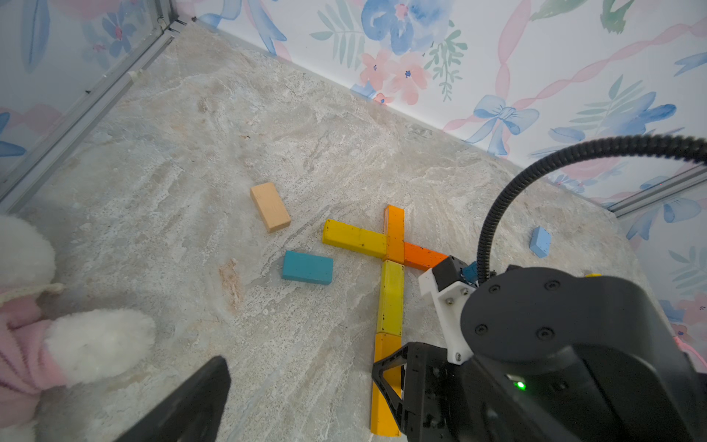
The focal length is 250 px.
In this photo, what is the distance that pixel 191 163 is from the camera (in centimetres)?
31.2

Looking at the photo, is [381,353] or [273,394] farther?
[381,353]

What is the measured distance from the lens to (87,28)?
0.33 m

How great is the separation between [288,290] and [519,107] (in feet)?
1.91

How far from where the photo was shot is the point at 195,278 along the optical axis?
25.9 cm

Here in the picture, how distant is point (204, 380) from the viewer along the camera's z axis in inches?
3.13

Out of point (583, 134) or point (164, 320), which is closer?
point (164, 320)

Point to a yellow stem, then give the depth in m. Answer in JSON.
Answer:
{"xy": [392, 298], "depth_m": 0.316}

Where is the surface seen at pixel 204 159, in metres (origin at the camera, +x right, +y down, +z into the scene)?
(-0.187, -0.079, 0.321)

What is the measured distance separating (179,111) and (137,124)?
2.05 inches

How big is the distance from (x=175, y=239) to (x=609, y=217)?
97.2 cm

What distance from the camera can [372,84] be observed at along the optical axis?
0.52 m

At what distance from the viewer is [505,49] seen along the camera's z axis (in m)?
0.45

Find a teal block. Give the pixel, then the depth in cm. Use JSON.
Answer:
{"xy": [306, 268], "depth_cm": 29.2}

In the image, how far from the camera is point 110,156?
11.13 inches

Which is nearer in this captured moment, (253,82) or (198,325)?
(198,325)

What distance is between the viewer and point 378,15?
0.43 meters

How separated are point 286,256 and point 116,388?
17.4 centimetres

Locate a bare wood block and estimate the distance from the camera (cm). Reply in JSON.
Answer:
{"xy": [270, 206], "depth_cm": 31.0}

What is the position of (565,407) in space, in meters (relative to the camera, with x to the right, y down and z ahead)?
(0.079, 0.062, 0.090)
